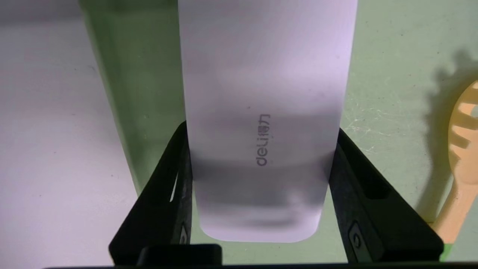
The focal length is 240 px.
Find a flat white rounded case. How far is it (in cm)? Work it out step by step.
Position in the image: (261, 75)
Edge pixels: (186, 121), (340, 121)
Apparent size = 340 − 186 = 154 px
Actual size ≈ 6.3 cm
Distance = focal length × actual size / apparent size = 240 × 6.3 / 154 = 9.8 cm
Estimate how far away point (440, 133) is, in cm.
12.0
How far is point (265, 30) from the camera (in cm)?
8.4
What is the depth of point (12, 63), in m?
0.12
